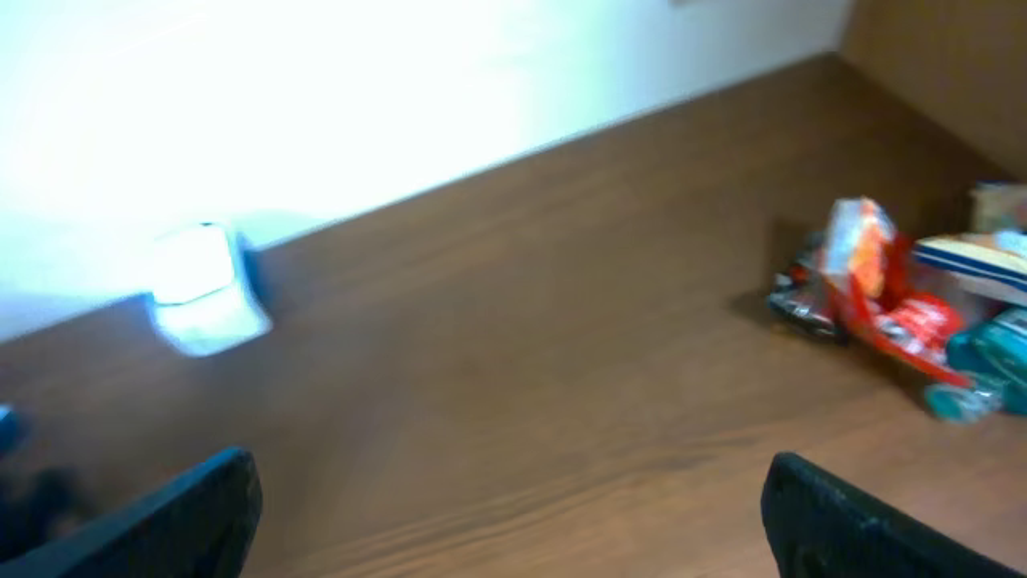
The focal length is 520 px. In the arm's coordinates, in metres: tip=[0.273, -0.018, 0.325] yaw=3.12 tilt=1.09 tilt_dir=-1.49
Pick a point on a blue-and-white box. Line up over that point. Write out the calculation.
Blue-and-white box: pixel (987, 259)
Where the gripper would land: below the image
Error right in the image ≈ 0.294 m
Error up in the image ≈ 0.208 m
Image right, in the arm's axes = (cos(yaw), sin(yaw)) = (cos(3.12), sin(3.12)) = (-1.000, 0.022)
Image up, in the arm's axes = (-sin(yaw), cos(yaw)) = (-0.022, -1.000)
Move = error right × image right + error up × image up = 0.294 × (-1.000, 0.022) + 0.208 × (-0.022, -1.000) = (-0.299, -0.202) m
Goal = tip + move = (0.273, -0.018) + (-0.299, -0.202) = (-0.026, -0.220) m
Length of the move = √((-0.299)² + (-0.202)²) = 0.361 m
Lined up before the move (within 0.02 m)? 0.361 ≥ 0.02, so no
